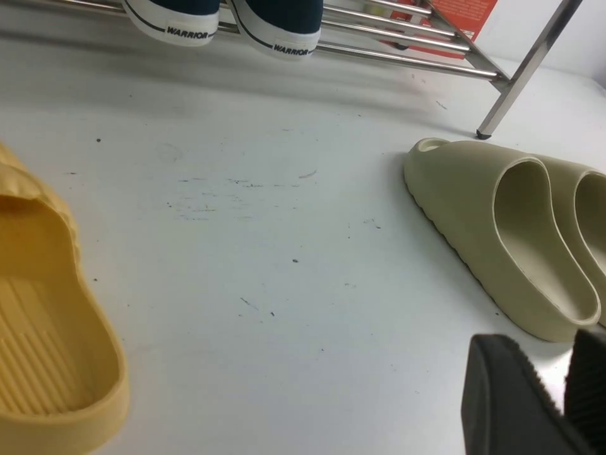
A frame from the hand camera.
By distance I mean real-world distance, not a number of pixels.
The vector from the point at (372, 406) to the point at (450, 172) has a length of 23.8 cm.
In this image, the depth of the point at (358, 273) is roughly 43.6 cm.
Looking at the point at (372, 406) and the point at (450, 172), the camera sits closer to the point at (372, 406).
For the point at (311, 163) versus the point at (125, 332), the deeper object is the point at (311, 163).
From where the picture was taken, the point at (155, 279) is about 36.3 cm away.
The camera is separated from the point at (213, 379) by 32.5 cm.
A string stretched from the point at (155, 279) to the point at (213, 379) would measure 7.8 cm.
